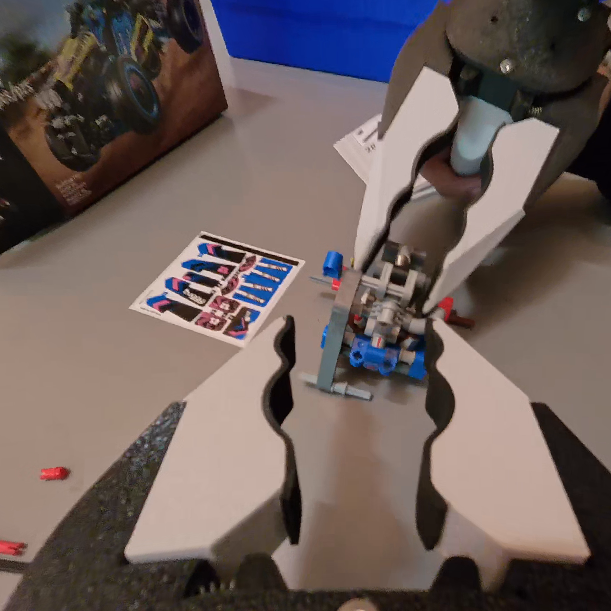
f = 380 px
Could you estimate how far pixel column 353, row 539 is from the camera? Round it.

That's 15 centimeters.

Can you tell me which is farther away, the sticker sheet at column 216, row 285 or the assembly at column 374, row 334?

Probably the sticker sheet.

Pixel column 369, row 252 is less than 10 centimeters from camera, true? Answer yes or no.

No

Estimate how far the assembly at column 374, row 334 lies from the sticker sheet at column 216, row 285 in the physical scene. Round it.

Estimated: 13 centimeters.

